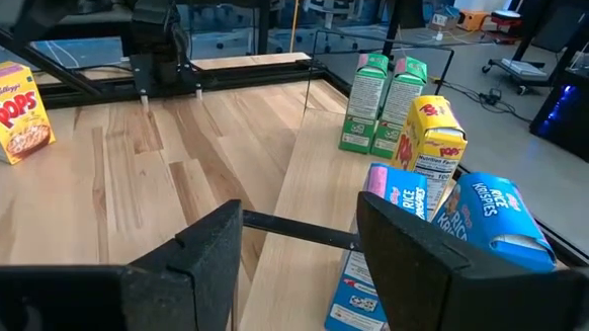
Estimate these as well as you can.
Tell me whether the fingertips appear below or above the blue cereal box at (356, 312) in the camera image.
In the camera image, the fingertips are above the blue cereal box at (356, 312).
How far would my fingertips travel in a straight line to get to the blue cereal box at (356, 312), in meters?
Close to 0.174m.
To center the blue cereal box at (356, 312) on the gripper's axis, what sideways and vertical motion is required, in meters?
The gripper should go 0.052m right and 0.142m down.
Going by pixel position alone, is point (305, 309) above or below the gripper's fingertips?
Point (305, 309) appears below the gripper's fingertips in the picture.
